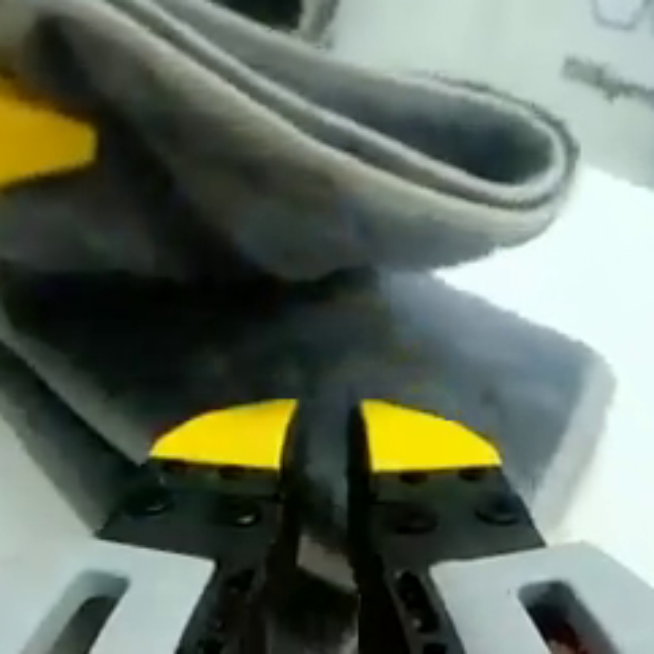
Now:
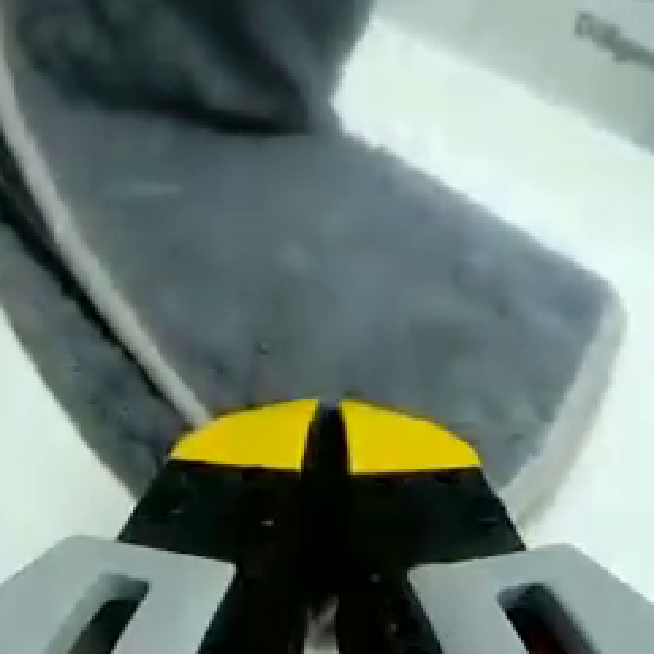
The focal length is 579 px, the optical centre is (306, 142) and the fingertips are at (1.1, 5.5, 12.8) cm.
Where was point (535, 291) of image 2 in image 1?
[521, 371]
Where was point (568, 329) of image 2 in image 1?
[553, 402]
